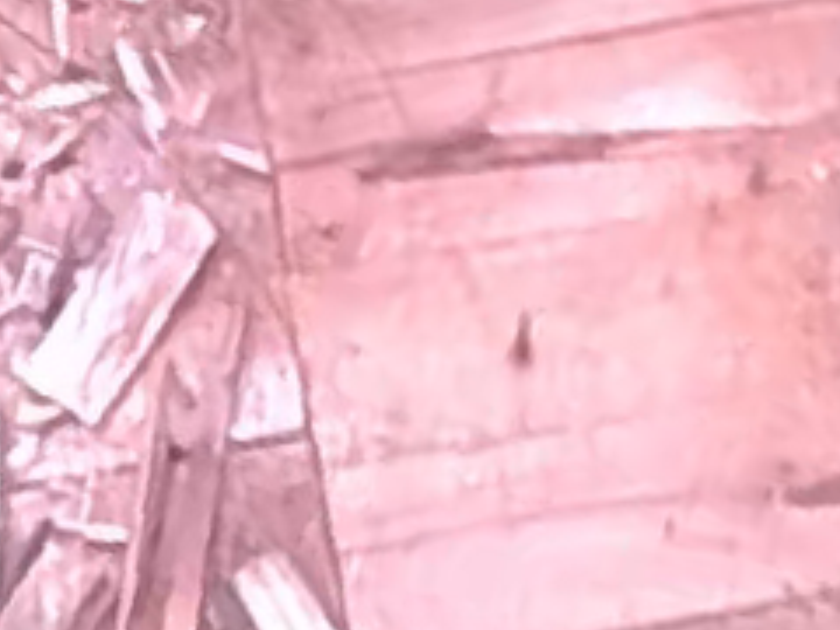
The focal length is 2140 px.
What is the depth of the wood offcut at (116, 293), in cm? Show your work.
Endpoints: (193, 203), (49, 403)
Real size: about 10.9 cm
Size in the image = sqrt((193 - 49)^2 + (403 - 203)^2) = 246 px
Depth = focal length * real size / size in the image = 2140 * 10.9 / 246 = 94.8 cm
